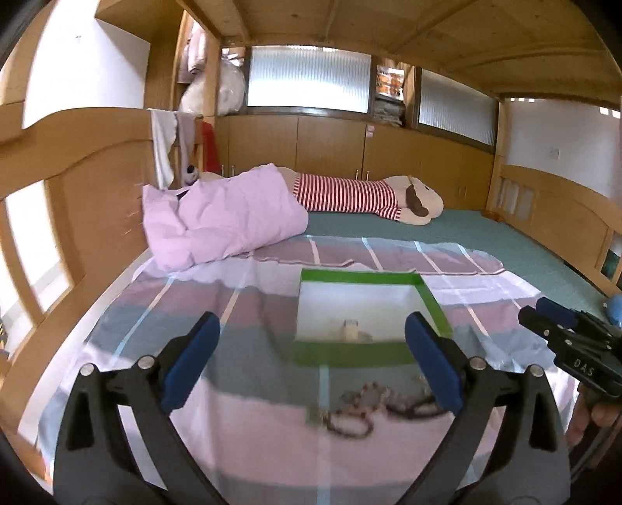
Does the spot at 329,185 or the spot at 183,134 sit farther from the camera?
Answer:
the spot at 329,185
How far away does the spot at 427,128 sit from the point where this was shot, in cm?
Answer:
124.1 centimetres
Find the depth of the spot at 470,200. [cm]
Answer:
141.3 centimetres
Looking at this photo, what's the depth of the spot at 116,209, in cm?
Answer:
45.7 centimetres
